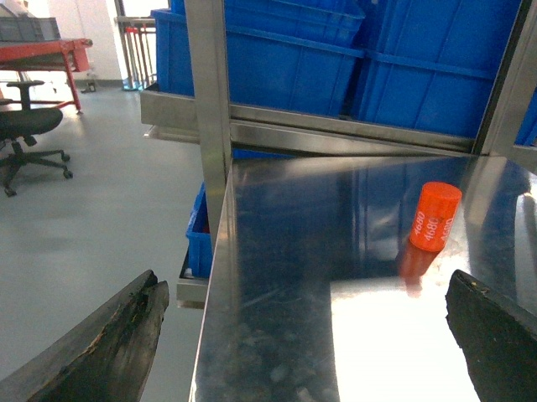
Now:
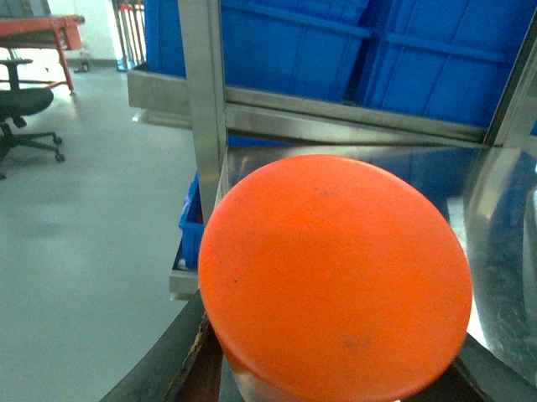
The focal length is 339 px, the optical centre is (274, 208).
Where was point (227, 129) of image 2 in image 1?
[232, 143]
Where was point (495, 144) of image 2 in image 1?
[482, 153]
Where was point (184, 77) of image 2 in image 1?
[192, 96]
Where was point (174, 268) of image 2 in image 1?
[181, 276]
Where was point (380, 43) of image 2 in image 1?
[372, 63]
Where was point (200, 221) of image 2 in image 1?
[207, 231]
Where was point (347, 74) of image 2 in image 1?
[343, 91]
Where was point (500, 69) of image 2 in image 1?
[484, 85]
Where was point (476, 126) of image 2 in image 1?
[463, 136]
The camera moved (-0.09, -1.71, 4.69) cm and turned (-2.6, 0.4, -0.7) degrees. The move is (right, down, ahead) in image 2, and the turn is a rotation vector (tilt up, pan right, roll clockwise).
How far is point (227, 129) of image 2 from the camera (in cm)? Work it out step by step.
In image 1: (232, 143)
Lens distortion: small
Without the rotation = (232, 143) rotated by (2.6, -0.4, 0.7) degrees = (230, 126)
Shift in x = 230 − 227 = 3 px, too small to triangulate
Estimated depth ≈ 69.7 cm
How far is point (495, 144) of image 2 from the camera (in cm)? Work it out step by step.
In image 1: (482, 153)
Lens distortion: small
Without the rotation = (482, 153) rotated by (2.6, -0.4, 0.7) degrees = (481, 140)
Shift in x = 481 − 495 = -14 px
Pixels from centre = 481 − 274 = 207 px
Depth = (focal length × move right − pixels from centre × move ahead) / shift = (339 × (-0.09) − 207 × 4.69) / (-14) = (-30.51 − 970.83) / (-14) = -1001.34 / (-14) = 71.5 cm
